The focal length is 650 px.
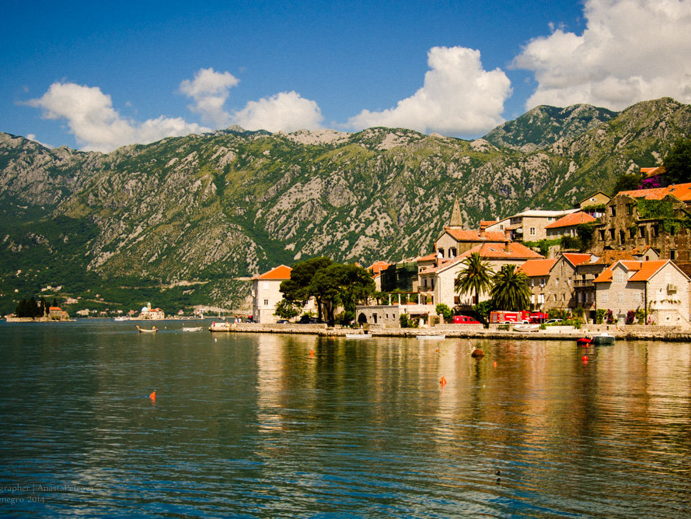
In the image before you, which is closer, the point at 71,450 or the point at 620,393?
the point at 71,450

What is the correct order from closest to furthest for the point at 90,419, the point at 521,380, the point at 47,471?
the point at 47,471 → the point at 90,419 → the point at 521,380

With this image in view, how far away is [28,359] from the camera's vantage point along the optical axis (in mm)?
74715

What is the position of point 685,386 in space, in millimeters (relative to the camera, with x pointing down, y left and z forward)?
(8399, -22535, 42652)

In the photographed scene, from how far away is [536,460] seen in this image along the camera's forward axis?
24.8 meters

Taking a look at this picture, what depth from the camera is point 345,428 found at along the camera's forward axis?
102ft

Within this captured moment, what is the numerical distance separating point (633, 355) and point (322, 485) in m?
50.4

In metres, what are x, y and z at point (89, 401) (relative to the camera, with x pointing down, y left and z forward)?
(9.01, 16.26, 41.13)

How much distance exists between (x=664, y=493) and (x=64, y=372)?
53122 mm

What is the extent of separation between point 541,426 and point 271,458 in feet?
43.8

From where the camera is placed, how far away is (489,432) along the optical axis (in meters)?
29.6

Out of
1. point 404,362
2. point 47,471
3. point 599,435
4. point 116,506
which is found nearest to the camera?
point 116,506

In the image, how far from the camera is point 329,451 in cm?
2656

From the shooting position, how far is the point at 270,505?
2037 cm

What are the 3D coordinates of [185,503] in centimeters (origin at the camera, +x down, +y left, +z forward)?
(778, 511, 2064)

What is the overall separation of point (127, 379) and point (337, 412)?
975 inches

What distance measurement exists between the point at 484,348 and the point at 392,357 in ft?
43.9

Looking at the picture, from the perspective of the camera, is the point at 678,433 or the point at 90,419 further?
the point at 90,419

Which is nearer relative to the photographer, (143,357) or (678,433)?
(678,433)

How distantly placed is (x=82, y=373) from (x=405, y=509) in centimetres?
4651

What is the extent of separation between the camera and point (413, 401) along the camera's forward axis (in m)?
38.4

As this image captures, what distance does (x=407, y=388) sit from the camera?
43.6 meters

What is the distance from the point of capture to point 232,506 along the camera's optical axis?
2023 centimetres
